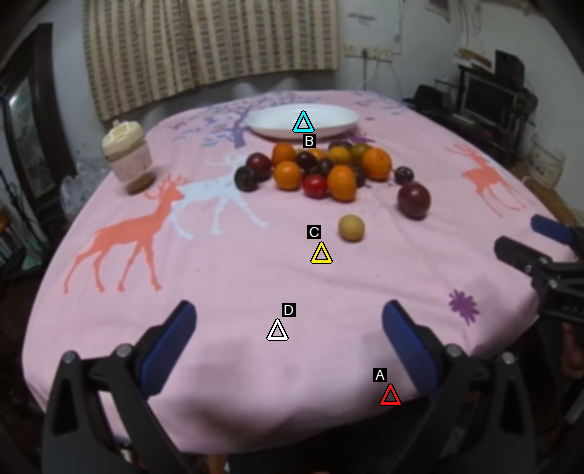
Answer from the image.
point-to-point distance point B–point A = 55.5 cm.
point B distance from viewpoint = 50.7 cm.
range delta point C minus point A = 10.2 cm.
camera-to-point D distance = 15.5 cm.
